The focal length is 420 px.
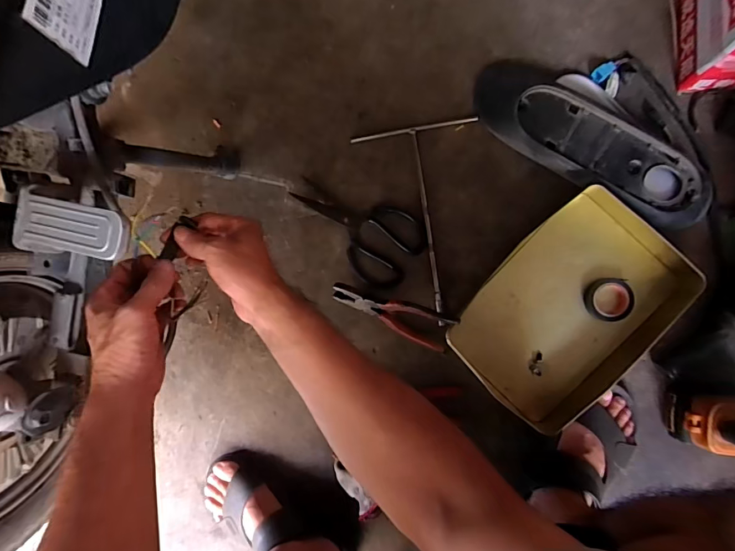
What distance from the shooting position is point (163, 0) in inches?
18.39

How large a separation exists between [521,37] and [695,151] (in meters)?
0.313

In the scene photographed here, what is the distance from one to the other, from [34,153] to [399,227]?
17.32 inches

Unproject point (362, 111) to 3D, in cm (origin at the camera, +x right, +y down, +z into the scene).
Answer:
(-0.7, -25.5, 65.7)

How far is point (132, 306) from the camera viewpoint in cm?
36.0

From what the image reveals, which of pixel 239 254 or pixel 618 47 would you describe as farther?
pixel 618 47

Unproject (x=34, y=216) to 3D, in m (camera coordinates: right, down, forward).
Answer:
(-0.268, -0.047, 0.348)

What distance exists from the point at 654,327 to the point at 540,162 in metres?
0.287

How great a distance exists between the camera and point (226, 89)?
2.253ft

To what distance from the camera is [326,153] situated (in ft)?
2.178

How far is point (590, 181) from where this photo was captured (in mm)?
585

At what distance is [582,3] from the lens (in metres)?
0.643

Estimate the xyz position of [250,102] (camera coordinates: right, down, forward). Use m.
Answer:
(-0.186, -0.275, 0.679)

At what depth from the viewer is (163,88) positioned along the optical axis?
70.3cm

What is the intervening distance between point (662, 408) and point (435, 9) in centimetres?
70.1

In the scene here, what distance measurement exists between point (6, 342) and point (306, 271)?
36.5 cm

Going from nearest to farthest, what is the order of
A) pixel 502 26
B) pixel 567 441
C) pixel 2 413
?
pixel 2 413 → pixel 567 441 → pixel 502 26

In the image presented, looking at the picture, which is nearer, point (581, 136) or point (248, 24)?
point (581, 136)

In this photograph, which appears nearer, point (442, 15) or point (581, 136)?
point (581, 136)

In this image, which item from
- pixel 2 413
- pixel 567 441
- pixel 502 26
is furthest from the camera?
pixel 502 26

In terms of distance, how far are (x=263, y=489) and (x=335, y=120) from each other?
57.8 centimetres

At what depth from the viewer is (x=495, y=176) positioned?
0.634m

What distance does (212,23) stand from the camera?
691 millimetres
